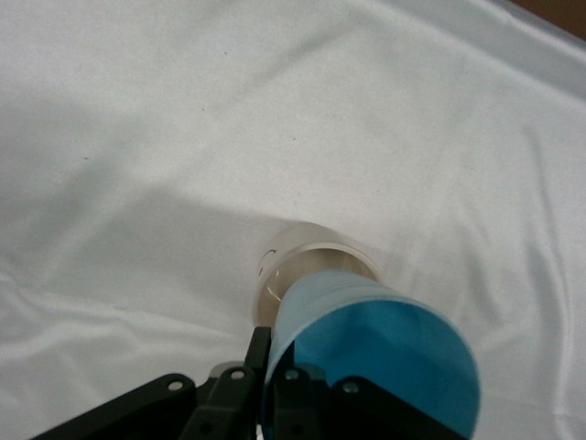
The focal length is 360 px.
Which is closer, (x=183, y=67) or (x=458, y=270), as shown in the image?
(x=183, y=67)

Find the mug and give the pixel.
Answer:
(315, 267)

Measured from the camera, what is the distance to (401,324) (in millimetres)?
186

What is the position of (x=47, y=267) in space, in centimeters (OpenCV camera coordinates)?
(-21.2, 3.7, 29.9)

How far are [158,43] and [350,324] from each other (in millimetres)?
253

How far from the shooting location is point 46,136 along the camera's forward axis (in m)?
0.280

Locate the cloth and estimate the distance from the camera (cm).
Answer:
[138, 138], 28.7 cm

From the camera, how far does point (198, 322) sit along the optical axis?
0.322m

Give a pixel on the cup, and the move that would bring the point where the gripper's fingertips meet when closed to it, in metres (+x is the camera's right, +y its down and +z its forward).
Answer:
[374, 357], offset (0.053, 0.010, 0.027)

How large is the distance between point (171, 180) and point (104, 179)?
0.054 metres

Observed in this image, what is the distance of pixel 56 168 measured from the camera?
0.285m

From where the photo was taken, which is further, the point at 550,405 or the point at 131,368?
the point at 550,405

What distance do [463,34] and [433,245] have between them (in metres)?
0.183

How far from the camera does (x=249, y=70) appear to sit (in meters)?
0.286

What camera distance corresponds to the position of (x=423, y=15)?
290 mm

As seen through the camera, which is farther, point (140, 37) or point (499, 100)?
point (499, 100)

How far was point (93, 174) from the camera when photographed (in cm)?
28.9

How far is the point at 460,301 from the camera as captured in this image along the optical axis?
0.344 meters

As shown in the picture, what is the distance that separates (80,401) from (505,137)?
0.458m

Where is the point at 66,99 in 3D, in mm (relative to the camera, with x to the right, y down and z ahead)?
(-181, -98, 277)
